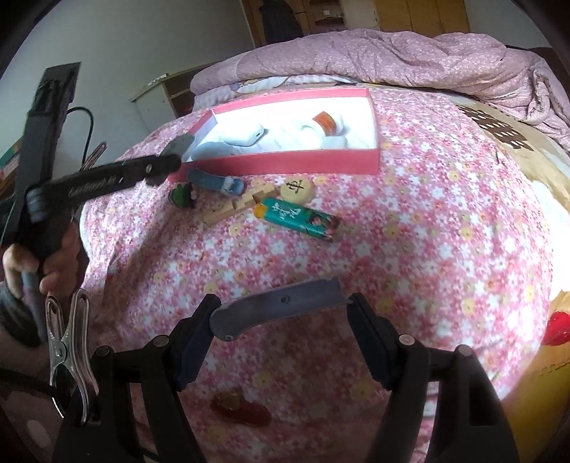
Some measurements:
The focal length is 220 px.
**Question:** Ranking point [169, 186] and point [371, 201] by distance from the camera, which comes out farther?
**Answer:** point [169, 186]

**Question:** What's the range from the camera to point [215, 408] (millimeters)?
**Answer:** 119

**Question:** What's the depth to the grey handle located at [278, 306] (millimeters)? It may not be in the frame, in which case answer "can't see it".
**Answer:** 106

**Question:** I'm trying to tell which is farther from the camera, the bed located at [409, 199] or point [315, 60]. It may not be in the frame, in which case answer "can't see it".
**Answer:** point [315, 60]

